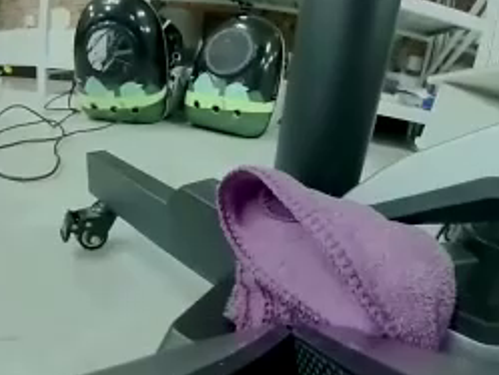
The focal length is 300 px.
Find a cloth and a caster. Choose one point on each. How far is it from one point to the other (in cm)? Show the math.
Cloth: at (339, 263), depth ~ 8.4 cm
Caster: at (93, 227), depth ~ 32.5 cm
Difference in the image plane ~ 24.6 cm
Depth difference = 32.5 - 8.4 = 24.1 cm
Distance = sqrt(difference in the image plane**2 + depth difference**2) = sqrt(24.6**2 + 24.1**2) = 34.4 cm
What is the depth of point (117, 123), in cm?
91.9
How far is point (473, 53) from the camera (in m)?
1.513
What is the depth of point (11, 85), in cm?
143.7
